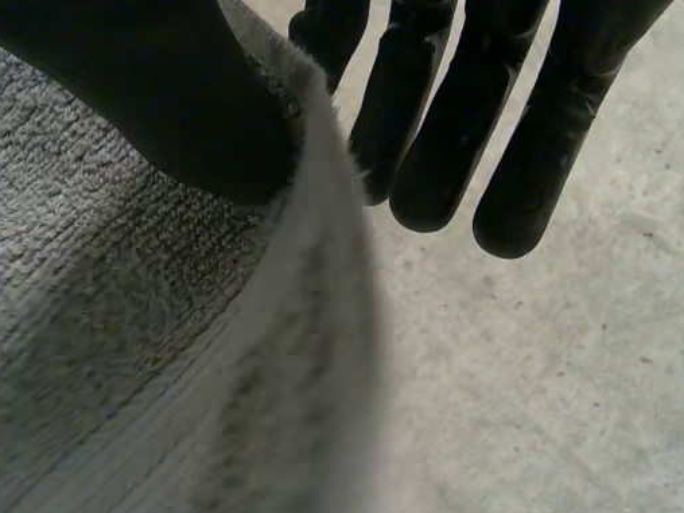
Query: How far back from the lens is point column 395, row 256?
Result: Around 718 millimeters
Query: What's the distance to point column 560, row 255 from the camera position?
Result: Around 655 millimeters
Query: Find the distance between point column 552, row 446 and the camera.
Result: Around 641 millimeters
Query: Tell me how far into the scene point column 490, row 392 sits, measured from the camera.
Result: Around 668 millimeters
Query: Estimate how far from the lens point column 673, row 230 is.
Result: Around 619 millimeters
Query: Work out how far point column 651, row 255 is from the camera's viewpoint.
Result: Around 625 millimeters
